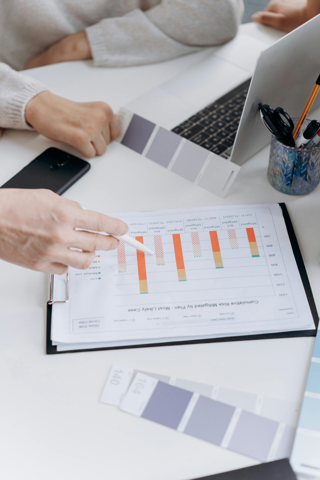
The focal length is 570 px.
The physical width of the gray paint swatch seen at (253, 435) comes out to five centimetres.
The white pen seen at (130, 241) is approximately one centimetre in width.
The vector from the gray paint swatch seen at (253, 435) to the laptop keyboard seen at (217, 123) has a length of fifty centimetres.
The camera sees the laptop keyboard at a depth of ninety-one centimetres.
